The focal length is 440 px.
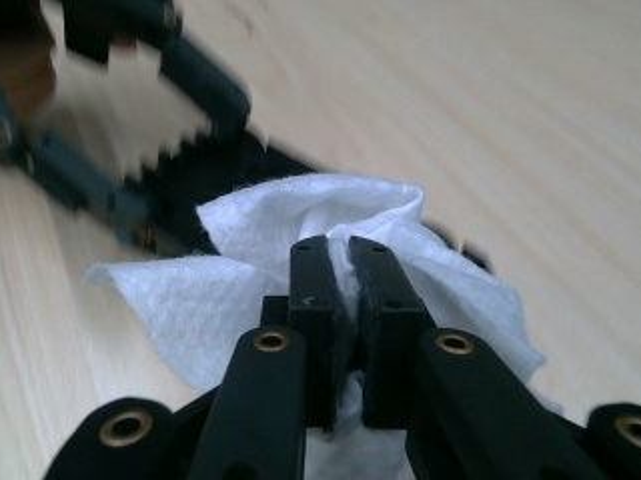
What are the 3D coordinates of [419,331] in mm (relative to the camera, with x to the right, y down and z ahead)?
(16, 15, 73)

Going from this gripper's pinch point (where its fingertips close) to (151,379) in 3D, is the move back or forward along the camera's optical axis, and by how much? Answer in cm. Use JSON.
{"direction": "forward", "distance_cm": 4.1}

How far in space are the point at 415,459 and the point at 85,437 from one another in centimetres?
4.9

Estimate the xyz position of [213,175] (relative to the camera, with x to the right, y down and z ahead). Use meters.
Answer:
(-0.042, -0.025, 0.166)

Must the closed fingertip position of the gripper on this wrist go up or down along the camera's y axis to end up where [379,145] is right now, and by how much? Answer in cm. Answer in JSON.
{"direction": "up", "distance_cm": 5.7}

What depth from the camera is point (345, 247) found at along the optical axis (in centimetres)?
9.8

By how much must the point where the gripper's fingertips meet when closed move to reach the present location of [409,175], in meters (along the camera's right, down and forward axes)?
(0.042, -0.039, 0.107)

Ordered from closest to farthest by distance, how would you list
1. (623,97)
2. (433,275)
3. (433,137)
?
(433,275), (433,137), (623,97)

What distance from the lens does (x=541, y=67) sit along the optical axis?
0.28 metres

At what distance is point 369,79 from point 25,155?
0.20 m

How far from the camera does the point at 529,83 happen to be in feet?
0.89

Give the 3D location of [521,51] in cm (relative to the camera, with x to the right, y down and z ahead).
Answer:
(13.2, -12.5, 29.4)

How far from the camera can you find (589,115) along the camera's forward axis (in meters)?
0.26

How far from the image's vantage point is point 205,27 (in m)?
0.30

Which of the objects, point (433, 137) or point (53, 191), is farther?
point (433, 137)

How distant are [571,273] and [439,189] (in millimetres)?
67

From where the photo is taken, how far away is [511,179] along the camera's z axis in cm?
22.2

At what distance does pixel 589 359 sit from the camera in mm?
167

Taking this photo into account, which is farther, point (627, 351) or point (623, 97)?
point (623, 97)

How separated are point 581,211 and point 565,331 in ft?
0.22

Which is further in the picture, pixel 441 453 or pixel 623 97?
pixel 623 97

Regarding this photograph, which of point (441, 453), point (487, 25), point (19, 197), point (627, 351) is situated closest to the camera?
point (441, 453)

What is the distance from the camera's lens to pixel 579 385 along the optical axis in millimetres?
161

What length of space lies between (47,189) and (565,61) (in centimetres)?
30.5

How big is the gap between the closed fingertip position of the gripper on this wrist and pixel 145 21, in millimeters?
119

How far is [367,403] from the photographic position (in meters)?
0.07

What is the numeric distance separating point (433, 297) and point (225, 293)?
0.04 m
